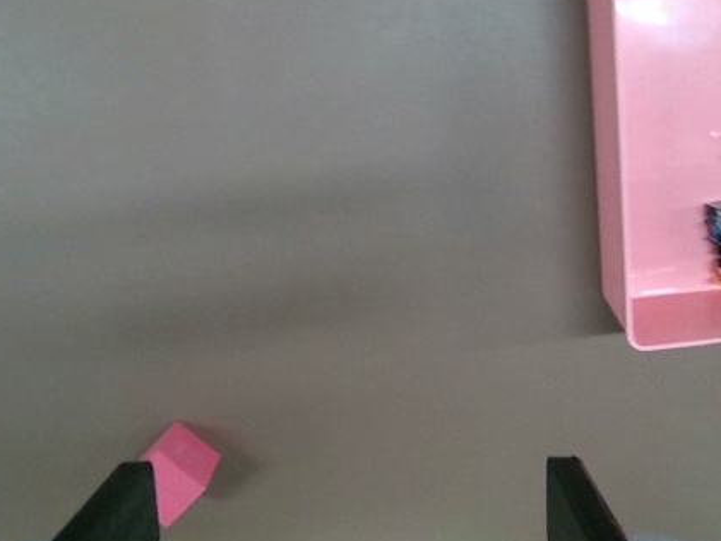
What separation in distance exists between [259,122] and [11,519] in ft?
1.677

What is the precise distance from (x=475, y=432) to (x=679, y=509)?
238 mm

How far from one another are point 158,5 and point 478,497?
58.0cm

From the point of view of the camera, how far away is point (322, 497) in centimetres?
71.9

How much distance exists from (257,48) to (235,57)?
22 mm

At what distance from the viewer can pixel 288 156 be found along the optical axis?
621 mm

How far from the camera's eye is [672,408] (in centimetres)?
67.0

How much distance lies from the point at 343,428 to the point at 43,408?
309 mm

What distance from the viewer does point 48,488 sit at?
73.4 centimetres

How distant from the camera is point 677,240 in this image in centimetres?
62.3

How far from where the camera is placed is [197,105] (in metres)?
0.612

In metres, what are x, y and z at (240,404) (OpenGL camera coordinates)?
(-0.121, -0.136, -0.694)

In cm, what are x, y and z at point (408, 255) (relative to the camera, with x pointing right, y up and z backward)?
(4.7, 1.5, -64.1)

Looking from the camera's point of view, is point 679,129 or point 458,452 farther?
point 458,452

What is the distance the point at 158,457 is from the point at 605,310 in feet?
1.483

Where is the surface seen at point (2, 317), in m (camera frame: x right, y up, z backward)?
(-0.356, -0.046, -0.681)

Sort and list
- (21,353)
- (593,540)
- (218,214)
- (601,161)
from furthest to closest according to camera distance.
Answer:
(21,353) → (218,214) → (601,161) → (593,540)

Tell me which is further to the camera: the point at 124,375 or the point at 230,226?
the point at 124,375

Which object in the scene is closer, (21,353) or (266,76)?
(266,76)

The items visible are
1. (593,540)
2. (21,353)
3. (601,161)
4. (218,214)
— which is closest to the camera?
(593,540)

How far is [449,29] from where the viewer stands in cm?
58.0

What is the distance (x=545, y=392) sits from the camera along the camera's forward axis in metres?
0.673

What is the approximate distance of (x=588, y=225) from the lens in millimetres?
622
